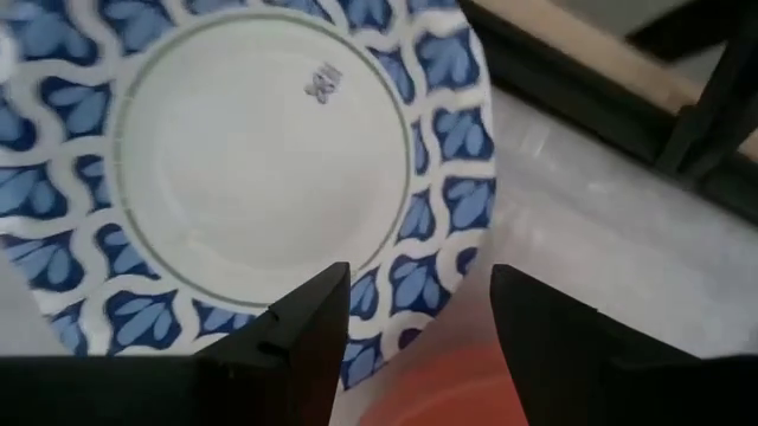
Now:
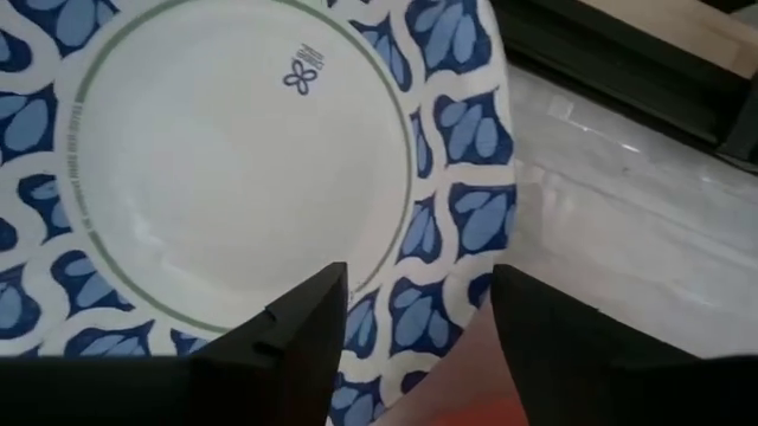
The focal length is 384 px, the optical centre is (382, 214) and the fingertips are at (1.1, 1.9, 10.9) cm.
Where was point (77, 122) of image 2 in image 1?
[125, 113]
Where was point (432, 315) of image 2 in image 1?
[427, 281]
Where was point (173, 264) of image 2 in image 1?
[197, 243]
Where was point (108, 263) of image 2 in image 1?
[139, 237]
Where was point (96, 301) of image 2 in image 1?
[129, 268]
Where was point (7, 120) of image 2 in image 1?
[72, 106]
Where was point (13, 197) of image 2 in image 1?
[68, 172]
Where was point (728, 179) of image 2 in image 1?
[662, 192]
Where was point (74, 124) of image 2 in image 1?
[122, 115]
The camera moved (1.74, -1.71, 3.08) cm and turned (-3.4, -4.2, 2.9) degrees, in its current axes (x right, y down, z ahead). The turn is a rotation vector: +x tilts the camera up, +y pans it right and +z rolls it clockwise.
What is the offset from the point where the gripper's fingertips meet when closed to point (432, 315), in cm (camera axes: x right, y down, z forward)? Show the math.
In image 1: (427, 281)
Lens distortion: small
Without the rotation = (427, 281) rotated by (3.4, 4.2, -2.9) degrees = (458, 255)
Disparity in y = 255 - 315 = -60 px
Pixels from centre = 255 - 214 = 41 px
Depth = (focal length * move down - pixels from centre * move ahead) / disparity = (384 * (-1.71) - 41 * 3.08) / (-60) = (-656.64 - 126.28) / (-60) = -782.92 / (-60) = 13.0 cm
Right of the camera = (x - centre x) * depth / focal length = (432 - 382) * 13.0 / 384 = 1.7 cm
Down from the camera = (y - centre y) * depth / focal length = (315 - 214) * 13.0 / 384 = 3.4 cm
Offset = (right, down, depth) - fingertips = (1.7, 3.4, 13.0) - (1.1, 1.9, 10.9) = (0.6, 1.5, 2.1) cm
Between the fingers? no
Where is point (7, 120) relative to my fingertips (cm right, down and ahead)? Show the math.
In image 1: (72, 106)
Lens distortion: small
Without the rotation = (72, 106) rotated by (3.4, 4.2, -2.9) degrees = (106, 102)
Disparity in x = 106 - 7 = 99 px
Pixels from centre = 106 - 382 = -276 px
Depth = (focal length * move right - pixels from centre * move ahead) / disparity = (384 * 1.74 - (-276) * 3.08) / 99 = (668.16 - (-850.08)) / 99 = 1518.24 / 99 = 15.3 cm
Right of the camera ≈ -15.1 cm
Down from the camera ≈ -3.8 cm
Offset = (right, down, depth) - fingertips = (-15.1, -3.8, 15.3) - (1.1, 1.9, 10.9) = (-16.2, -5.7, 4.4) cm
Between the fingers? no
